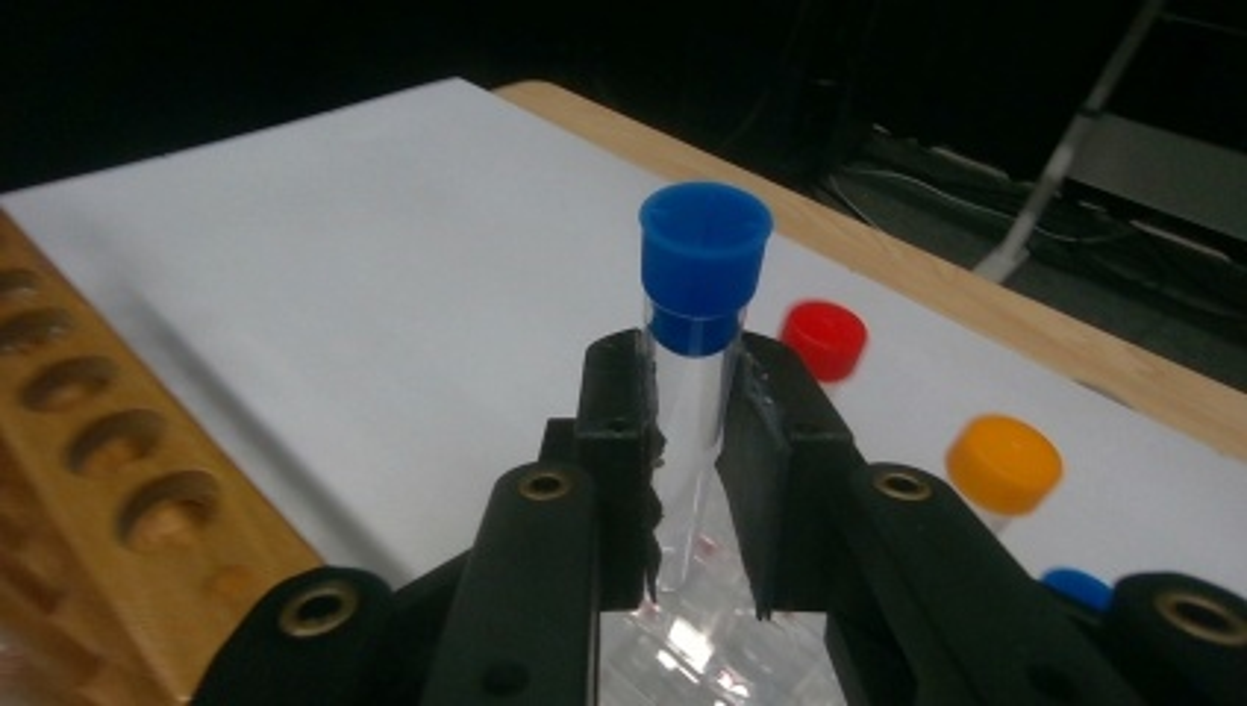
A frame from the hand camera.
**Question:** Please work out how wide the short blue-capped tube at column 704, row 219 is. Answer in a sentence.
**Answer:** The real width of the short blue-capped tube at column 704, row 219 is roughly 1.2 cm.

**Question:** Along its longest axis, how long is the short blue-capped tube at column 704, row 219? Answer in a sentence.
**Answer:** Tip to tip, the short blue-capped tube at column 704, row 219 measures about 1.9 cm.

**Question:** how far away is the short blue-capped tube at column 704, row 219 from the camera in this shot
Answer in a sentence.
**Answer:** Seen from the camera, the short blue-capped tube at column 704, row 219 lies at a depth of 6.5 cm.

